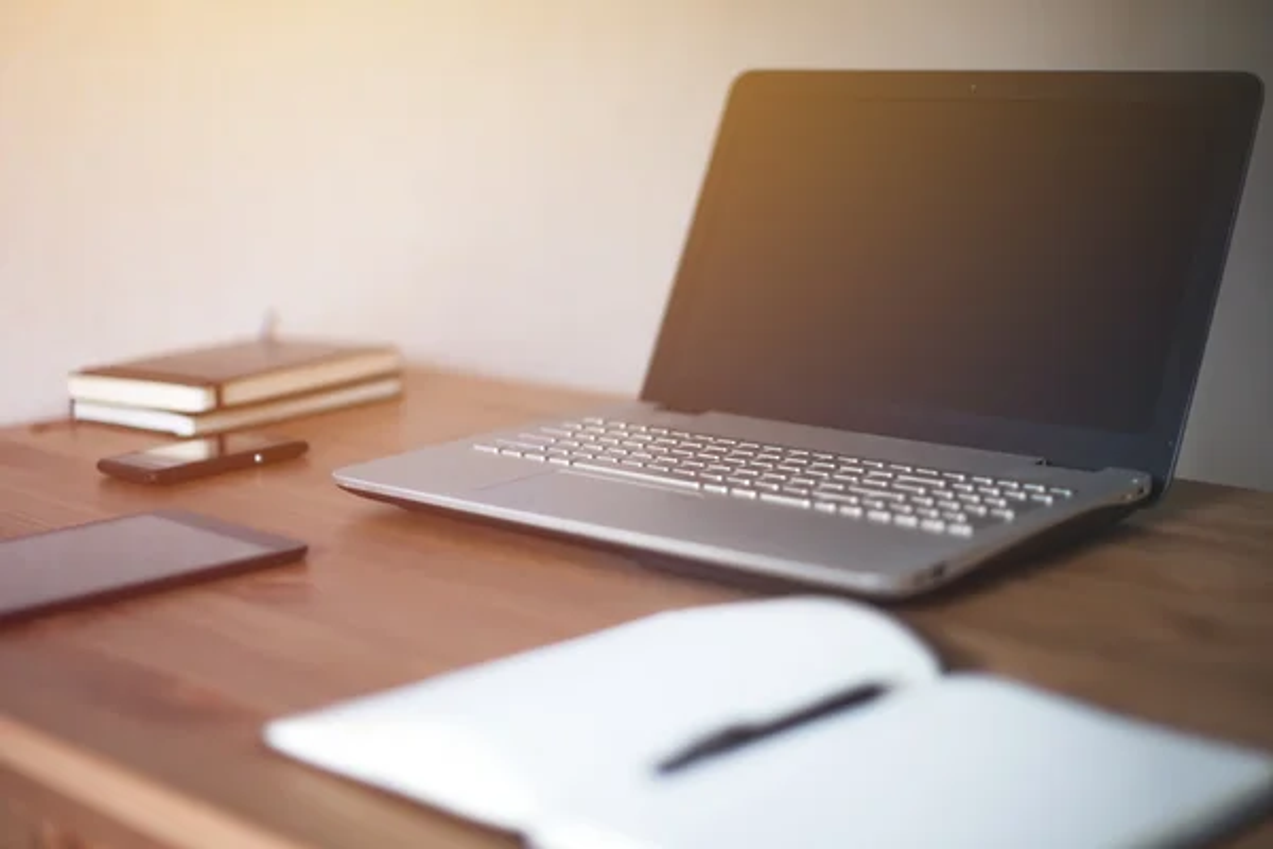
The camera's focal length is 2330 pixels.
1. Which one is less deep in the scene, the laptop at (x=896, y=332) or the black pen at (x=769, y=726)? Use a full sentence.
For the laptop at (x=896, y=332) versus the black pen at (x=769, y=726), closer to the camera is the black pen.
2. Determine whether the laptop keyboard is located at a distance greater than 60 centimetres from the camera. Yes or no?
Yes.
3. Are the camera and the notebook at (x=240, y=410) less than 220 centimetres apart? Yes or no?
Yes.
